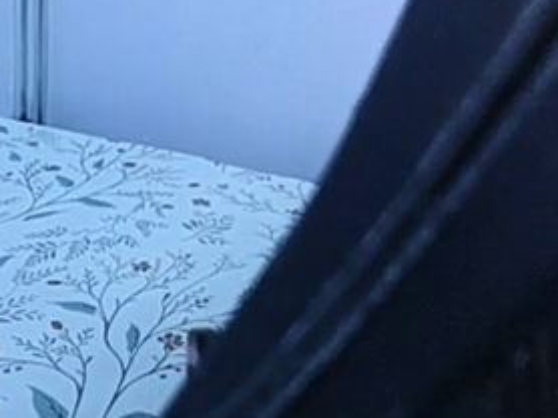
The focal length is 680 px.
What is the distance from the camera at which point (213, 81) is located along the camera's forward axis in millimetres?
722

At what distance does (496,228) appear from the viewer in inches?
1.51

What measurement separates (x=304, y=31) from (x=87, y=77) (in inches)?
10.68

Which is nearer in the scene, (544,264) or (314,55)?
(544,264)

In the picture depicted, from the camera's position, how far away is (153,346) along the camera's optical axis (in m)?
0.380

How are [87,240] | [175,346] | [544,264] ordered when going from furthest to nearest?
[87,240] > [175,346] > [544,264]

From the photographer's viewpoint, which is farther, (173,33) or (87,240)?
(173,33)

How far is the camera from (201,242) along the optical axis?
51.3 centimetres

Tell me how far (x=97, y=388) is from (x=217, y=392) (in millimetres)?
319

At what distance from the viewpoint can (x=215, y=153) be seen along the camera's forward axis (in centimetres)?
74.9

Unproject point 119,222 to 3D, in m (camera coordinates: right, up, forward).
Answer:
(-0.125, -0.010, 0.527)

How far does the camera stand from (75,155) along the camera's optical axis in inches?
25.69

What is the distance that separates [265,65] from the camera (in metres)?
0.696

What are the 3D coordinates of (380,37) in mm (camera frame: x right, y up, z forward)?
(101, 165, 649)

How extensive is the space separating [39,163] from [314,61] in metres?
0.289

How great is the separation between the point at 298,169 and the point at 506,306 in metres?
0.687

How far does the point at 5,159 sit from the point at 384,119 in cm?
63.1

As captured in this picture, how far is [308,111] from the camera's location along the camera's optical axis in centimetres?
69.9

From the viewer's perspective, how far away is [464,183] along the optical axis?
0.131 feet

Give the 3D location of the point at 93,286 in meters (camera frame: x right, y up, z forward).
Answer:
(-0.120, -0.050, 0.430)

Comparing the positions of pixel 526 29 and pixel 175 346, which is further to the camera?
pixel 175 346

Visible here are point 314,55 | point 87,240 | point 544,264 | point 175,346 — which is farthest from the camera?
point 314,55

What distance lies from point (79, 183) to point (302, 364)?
575mm
